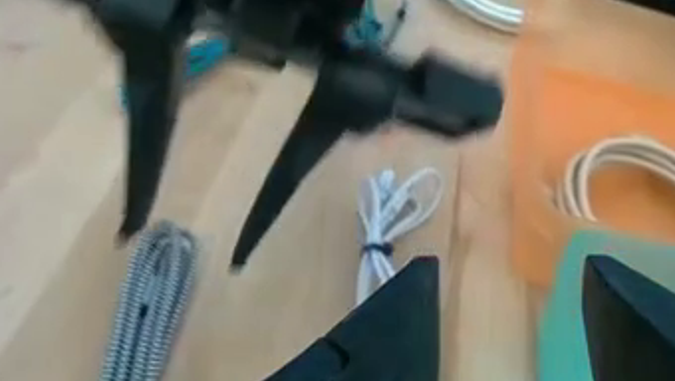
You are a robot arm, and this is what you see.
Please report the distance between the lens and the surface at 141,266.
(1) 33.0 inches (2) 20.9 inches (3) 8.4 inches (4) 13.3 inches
(4)
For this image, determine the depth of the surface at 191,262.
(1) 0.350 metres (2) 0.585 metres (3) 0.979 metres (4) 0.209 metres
(1)
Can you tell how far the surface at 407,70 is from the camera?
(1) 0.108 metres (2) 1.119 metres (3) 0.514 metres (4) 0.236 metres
(4)
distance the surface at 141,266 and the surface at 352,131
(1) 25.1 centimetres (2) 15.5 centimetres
(2)
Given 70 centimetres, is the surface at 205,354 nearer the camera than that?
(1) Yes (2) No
(1)
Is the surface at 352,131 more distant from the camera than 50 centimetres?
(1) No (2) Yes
(1)
